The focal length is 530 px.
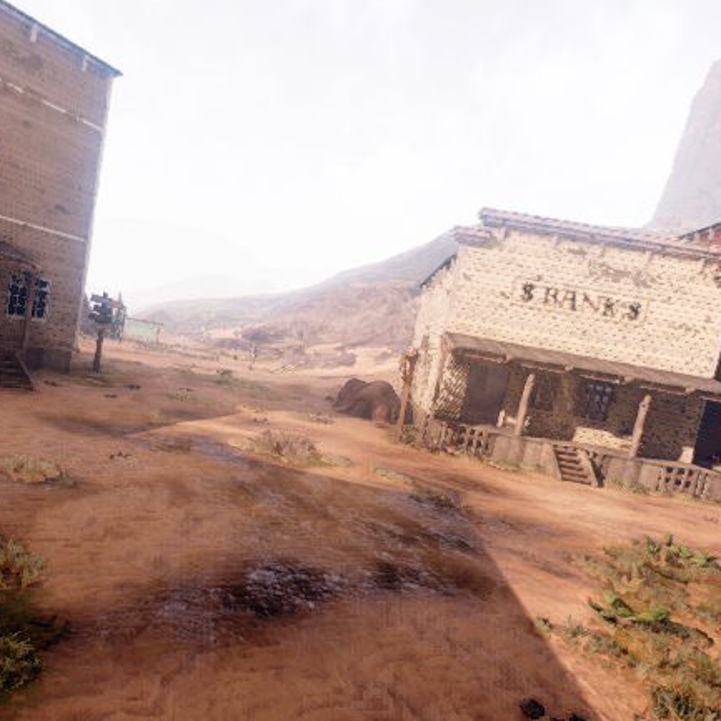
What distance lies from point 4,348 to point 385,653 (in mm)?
15427

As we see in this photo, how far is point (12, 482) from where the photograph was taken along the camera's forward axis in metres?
7.36

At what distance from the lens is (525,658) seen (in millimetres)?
5720

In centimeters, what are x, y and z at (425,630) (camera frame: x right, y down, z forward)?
(71, 305, 586)

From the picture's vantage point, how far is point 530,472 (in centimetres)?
1805

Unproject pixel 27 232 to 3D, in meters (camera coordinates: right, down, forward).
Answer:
(-11.29, -4.29, 17.37)

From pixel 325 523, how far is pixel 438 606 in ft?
8.90

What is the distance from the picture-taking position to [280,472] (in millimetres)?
11231

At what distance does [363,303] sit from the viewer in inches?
2331

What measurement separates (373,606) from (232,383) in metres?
21.8

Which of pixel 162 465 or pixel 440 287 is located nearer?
pixel 162 465

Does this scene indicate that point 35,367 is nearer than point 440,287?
Yes

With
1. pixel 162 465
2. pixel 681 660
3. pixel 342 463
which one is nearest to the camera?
pixel 681 660

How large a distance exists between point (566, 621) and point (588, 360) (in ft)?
49.0

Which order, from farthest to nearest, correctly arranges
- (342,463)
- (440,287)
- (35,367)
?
1. (440,287)
2. (35,367)
3. (342,463)

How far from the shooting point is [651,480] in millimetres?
19419

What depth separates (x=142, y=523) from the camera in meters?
7.04

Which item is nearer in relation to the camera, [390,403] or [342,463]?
[342,463]

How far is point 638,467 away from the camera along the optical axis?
19.4 metres

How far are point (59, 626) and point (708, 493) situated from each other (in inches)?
835

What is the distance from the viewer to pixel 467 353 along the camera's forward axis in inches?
749

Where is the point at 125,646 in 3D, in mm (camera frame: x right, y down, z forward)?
(-2073, 2531, 4336)

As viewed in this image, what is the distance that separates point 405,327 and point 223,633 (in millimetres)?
48838
